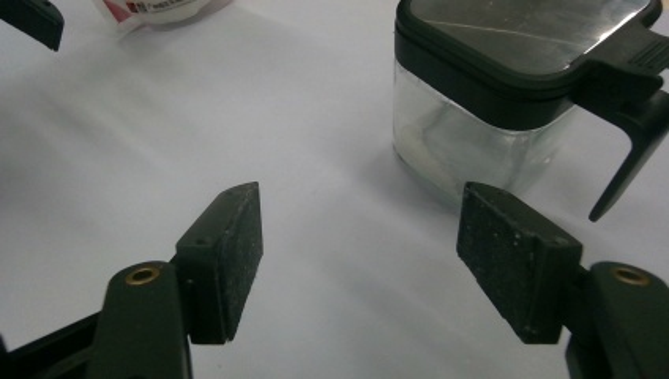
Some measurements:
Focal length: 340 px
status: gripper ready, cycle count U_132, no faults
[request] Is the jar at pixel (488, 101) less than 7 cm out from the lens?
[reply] no
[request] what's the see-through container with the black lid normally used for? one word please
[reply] storage
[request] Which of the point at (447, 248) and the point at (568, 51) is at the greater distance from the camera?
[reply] point at (447, 248)
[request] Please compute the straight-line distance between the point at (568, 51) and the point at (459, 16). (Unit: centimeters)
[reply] 4.0
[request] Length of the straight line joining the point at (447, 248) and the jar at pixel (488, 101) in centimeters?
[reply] 7.7
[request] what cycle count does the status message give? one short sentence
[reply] the cycle count is U_132.
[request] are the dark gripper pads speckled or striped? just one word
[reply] speckled
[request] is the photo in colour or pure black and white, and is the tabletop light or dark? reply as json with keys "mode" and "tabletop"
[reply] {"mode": "colour", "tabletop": "light"}
